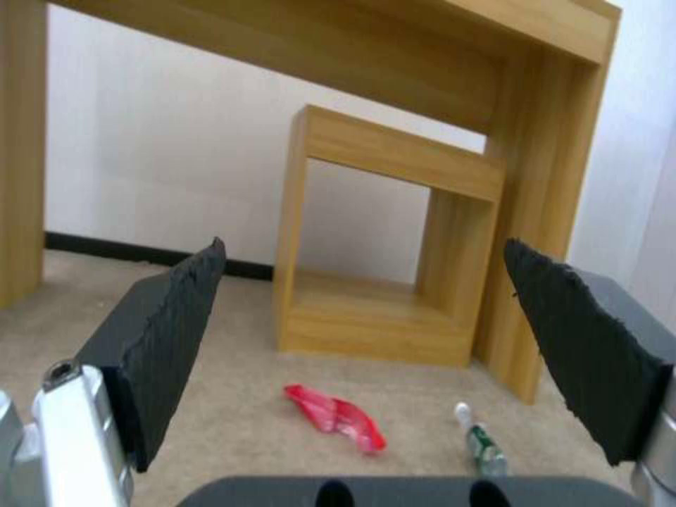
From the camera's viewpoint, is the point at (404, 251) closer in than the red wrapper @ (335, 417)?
No.
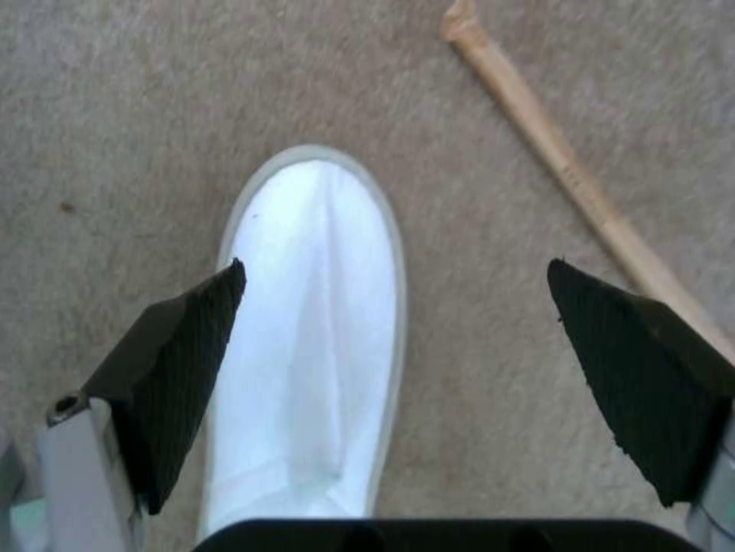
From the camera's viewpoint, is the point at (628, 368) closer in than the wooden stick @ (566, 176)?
Yes.
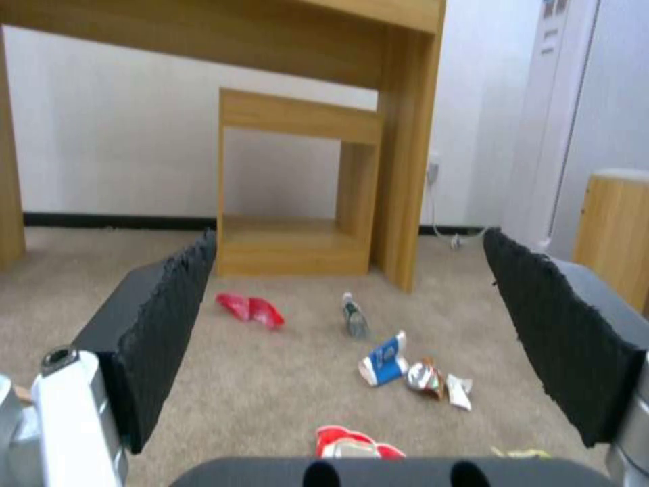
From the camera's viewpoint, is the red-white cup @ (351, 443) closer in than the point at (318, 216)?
Yes.
